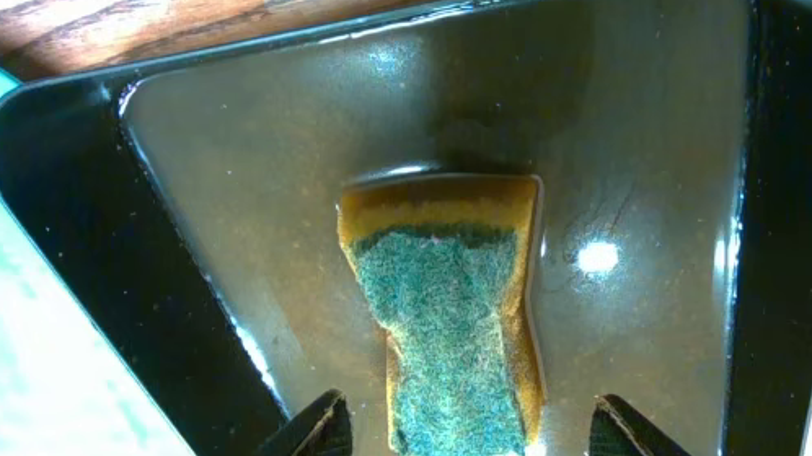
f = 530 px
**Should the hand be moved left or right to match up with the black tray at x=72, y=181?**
left

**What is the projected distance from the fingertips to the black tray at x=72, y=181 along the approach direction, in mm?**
56mm

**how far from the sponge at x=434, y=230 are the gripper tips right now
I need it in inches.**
2.2in

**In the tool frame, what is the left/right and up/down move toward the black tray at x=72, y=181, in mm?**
left by 103mm, up by 25mm

